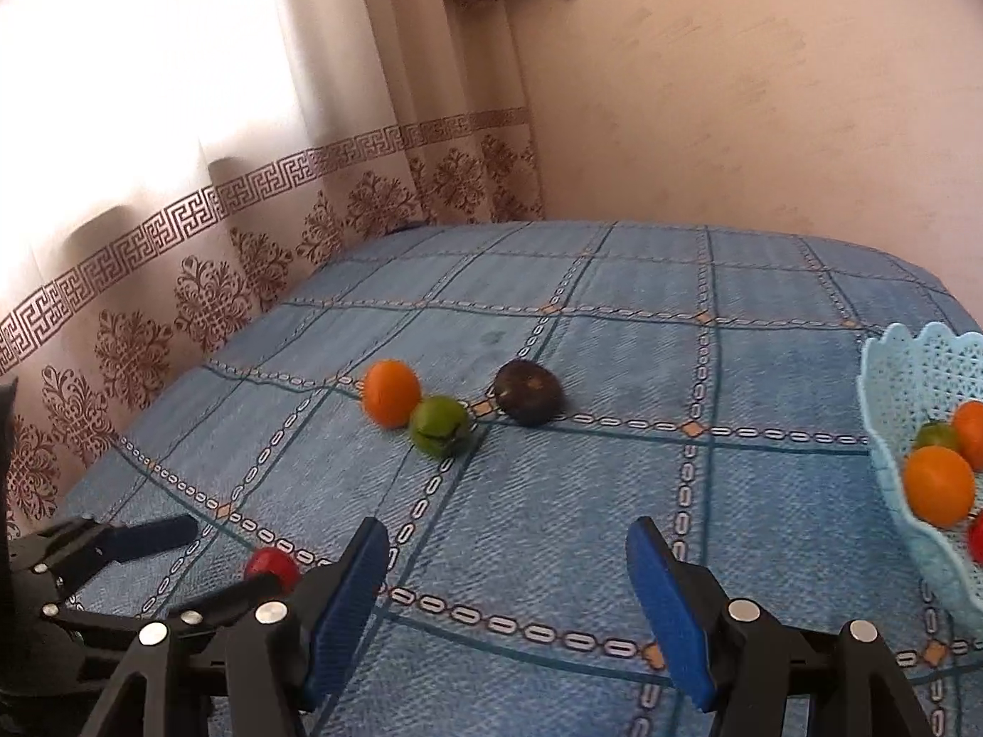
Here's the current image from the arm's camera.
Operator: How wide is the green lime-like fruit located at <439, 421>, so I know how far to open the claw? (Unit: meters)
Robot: 0.033 m
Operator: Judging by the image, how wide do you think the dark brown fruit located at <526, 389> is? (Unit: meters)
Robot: 0.042 m
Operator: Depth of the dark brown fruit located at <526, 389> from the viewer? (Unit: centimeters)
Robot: 24.5 cm
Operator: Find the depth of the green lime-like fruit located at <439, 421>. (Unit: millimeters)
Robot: 231 mm
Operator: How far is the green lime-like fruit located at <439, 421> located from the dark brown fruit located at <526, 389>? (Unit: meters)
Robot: 0.052 m
